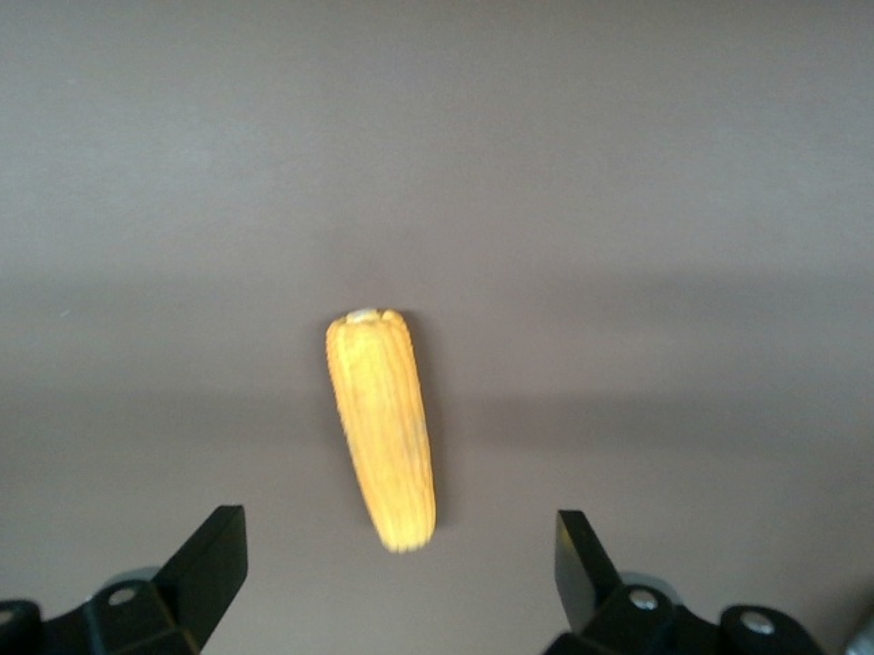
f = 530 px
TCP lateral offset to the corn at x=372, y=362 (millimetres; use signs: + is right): -27
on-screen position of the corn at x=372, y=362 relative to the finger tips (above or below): above
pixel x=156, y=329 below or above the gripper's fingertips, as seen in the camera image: above
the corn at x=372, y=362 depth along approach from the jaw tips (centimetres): 14.5
